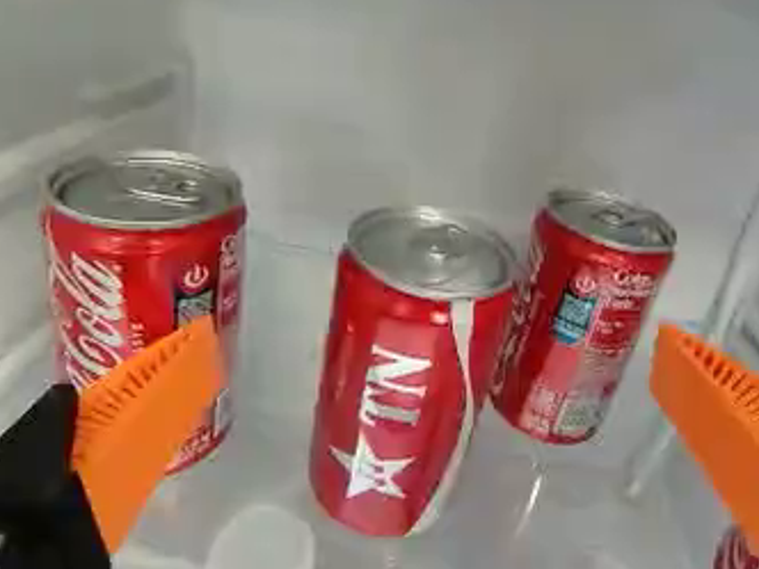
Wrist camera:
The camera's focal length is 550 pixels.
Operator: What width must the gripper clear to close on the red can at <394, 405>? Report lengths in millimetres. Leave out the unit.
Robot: 52
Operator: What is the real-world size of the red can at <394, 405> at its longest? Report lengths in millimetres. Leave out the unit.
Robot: 113
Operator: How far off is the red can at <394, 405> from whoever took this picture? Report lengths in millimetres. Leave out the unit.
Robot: 163
